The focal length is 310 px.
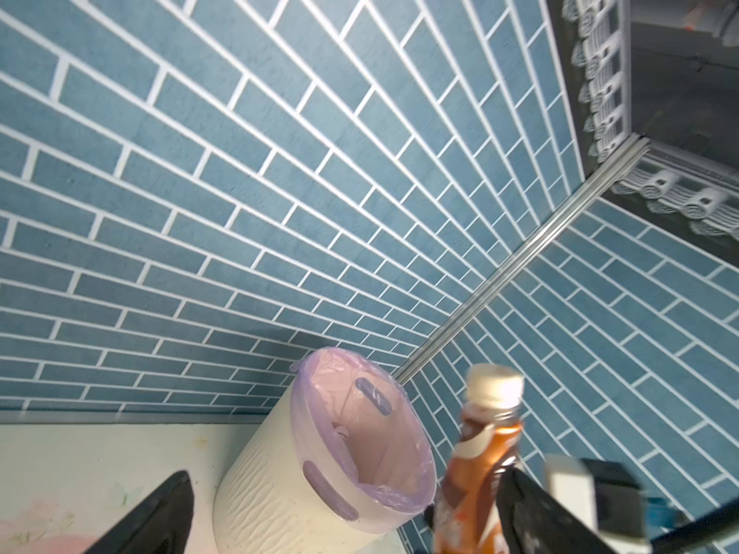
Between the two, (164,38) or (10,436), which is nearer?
(164,38)

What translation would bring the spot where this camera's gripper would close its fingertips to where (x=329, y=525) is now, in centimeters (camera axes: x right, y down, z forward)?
(-4.4, 23.6, 27.8)

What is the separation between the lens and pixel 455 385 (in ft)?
2.665

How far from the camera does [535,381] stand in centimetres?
71.2

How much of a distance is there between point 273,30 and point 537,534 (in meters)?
0.401

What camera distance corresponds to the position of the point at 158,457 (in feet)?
1.595

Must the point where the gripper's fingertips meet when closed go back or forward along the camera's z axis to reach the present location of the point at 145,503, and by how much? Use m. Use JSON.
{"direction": "back", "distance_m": 0.021}

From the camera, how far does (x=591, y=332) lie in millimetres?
676

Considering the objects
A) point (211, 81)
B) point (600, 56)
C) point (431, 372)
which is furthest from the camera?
point (431, 372)

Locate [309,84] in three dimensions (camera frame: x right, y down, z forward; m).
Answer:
(-0.071, -0.204, 0.362)

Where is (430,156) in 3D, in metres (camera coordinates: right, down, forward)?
(0.091, -0.173, 0.505)

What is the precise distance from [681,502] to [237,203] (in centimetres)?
82.5

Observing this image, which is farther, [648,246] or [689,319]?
[648,246]

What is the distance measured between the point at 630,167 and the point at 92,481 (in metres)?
1.106

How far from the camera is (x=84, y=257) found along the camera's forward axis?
0.344m

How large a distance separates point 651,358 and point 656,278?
14.6 cm

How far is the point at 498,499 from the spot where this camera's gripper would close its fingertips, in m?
0.049

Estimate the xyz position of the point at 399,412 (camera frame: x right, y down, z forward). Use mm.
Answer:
(52, 232, 555)

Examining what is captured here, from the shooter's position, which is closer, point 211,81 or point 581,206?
point 211,81

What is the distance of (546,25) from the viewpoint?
0.463m

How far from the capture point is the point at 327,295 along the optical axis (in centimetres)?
58.1

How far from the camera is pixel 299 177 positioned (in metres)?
0.419

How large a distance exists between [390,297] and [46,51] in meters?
0.575

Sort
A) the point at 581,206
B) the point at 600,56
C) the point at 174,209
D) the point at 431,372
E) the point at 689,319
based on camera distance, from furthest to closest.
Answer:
the point at 431,372 → the point at 581,206 → the point at 689,319 → the point at 600,56 → the point at 174,209

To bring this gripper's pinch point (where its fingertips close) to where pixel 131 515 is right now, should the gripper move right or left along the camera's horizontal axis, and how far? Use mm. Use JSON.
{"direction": "left", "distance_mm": 50}

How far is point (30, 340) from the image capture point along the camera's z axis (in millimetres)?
364

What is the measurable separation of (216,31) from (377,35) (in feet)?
0.564
